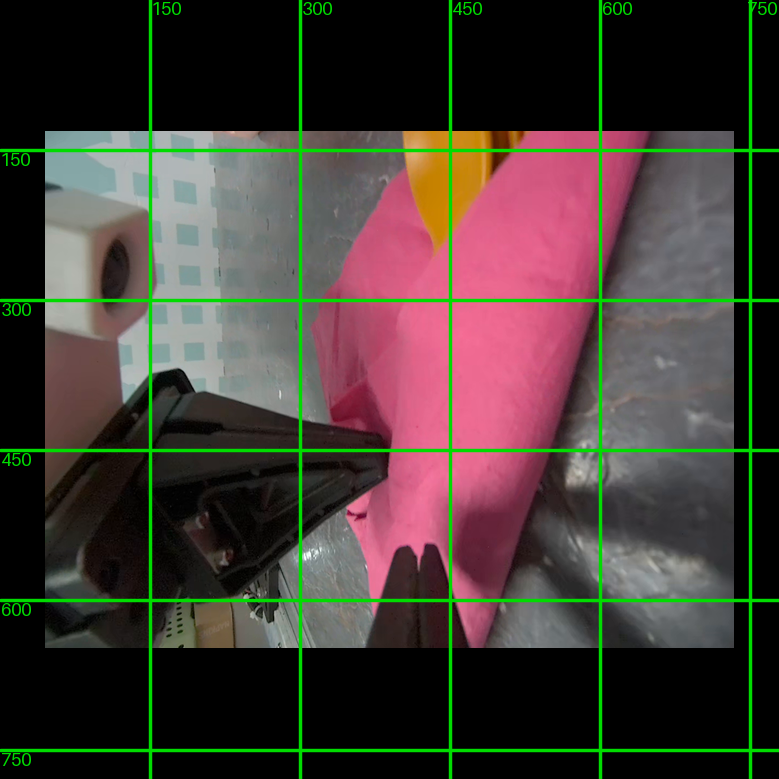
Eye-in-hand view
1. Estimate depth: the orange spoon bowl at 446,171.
approx. 0.089 m
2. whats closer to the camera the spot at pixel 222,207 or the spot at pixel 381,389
the spot at pixel 381,389
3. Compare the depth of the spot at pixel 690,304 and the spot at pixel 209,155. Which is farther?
the spot at pixel 209,155
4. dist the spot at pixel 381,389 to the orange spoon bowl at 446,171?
approx. 0.079 m
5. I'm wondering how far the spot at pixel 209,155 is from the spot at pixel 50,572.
approx. 0.656 m
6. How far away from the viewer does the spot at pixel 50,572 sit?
approx. 0.102 m
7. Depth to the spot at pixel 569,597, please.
approx. 0.088 m
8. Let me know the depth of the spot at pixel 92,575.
approx. 0.105 m
